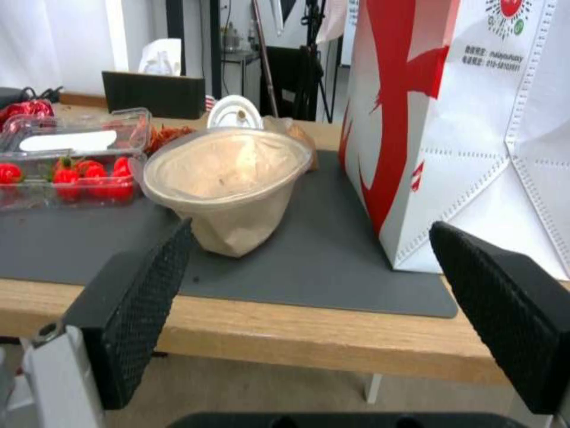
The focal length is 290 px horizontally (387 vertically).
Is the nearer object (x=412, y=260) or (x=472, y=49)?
(x=472, y=49)

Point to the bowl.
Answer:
(228, 184)

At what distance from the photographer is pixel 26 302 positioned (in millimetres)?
223

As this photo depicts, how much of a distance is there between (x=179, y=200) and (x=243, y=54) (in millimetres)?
1811

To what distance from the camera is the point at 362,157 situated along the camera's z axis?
36.8cm

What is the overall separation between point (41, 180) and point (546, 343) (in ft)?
1.57

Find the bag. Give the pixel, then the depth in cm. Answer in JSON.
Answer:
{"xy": [469, 131], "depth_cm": 24.2}

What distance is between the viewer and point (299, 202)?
0.40 metres

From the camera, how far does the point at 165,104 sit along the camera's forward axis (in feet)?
2.40

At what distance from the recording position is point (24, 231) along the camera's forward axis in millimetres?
302

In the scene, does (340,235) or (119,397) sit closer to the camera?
(119,397)

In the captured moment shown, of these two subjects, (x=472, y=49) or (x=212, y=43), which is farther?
(x=212, y=43)

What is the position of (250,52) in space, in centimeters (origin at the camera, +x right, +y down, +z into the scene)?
(-25.0, -87.3, 207.5)

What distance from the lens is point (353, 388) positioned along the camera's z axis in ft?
3.69

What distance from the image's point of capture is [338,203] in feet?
1.33

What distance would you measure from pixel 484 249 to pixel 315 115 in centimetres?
256.3

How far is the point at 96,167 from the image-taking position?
36.6 cm

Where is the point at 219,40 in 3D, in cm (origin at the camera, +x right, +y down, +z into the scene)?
(-31.8, -62.4, 138.0)

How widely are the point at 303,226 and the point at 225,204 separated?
14.3 cm
